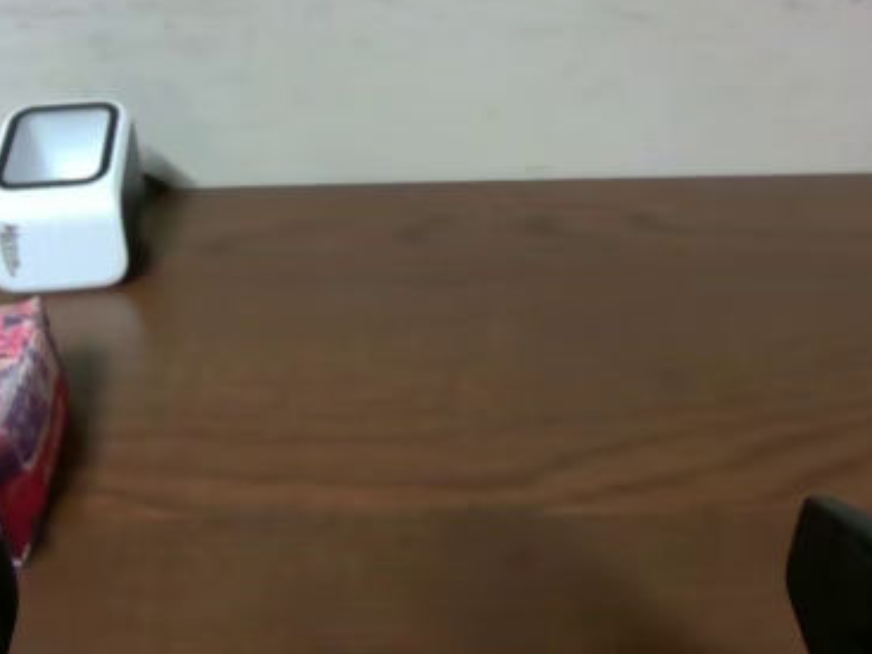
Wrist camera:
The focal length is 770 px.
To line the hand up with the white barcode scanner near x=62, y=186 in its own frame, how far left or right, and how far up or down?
left 197 mm / down 59 mm
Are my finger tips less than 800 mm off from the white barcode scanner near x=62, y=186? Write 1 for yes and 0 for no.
1
